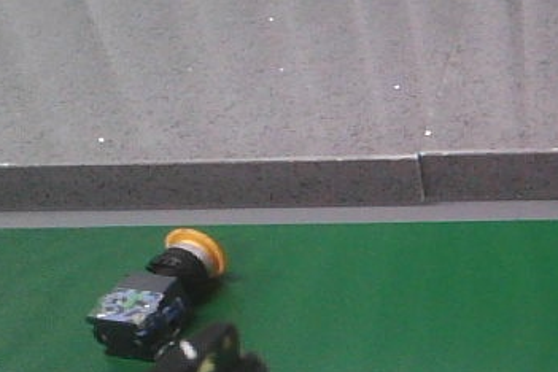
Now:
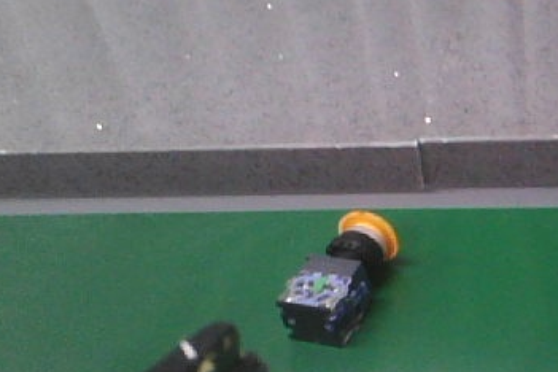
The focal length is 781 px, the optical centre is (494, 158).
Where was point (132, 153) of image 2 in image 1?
[134, 166]
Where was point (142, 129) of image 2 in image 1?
[143, 142]
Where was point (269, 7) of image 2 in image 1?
[270, 20]
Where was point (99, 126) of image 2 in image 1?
[101, 139]
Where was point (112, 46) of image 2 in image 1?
[113, 59]
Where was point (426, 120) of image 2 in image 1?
[427, 133]
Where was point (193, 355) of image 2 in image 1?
on the gripper
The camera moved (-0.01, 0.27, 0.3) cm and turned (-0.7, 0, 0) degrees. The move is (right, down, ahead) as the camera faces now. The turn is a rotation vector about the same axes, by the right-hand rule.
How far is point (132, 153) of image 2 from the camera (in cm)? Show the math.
In image 1: (134, 166)
Lens distortion: small
Without the rotation = (134, 166) rotated by (0.7, 0, 0) degrees = (134, 156)
Parallax in y = 156 - 153 = 3 px, too small to triangulate
Depth by eye ≈ 55.6 cm
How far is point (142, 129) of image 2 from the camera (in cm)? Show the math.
In image 1: (143, 142)
Lens distortion: small
Without the rotation = (143, 142) rotated by (0.7, 0, 0) degrees = (143, 132)
Parallax in y = 132 - 129 = 3 px, too small to triangulate
Depth by eye ≈ 58.0 cm
